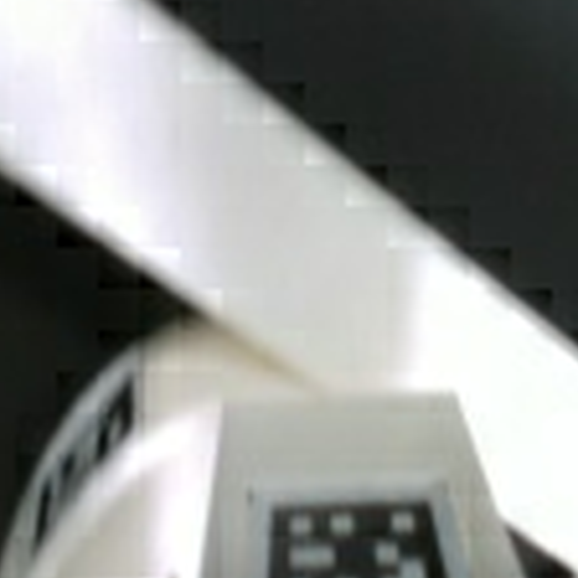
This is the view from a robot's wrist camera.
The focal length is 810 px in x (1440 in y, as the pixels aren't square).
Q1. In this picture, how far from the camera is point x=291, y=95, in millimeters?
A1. Approximately 160 millimeters

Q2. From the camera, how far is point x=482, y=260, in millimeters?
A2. Approximately 173 millimeters

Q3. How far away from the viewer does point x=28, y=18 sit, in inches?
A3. Approximately 4.7 inches

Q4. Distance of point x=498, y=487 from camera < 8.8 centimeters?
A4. No

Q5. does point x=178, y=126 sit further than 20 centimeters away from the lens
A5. No

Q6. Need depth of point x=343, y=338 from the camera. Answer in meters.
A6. Approximately 0.136 meters

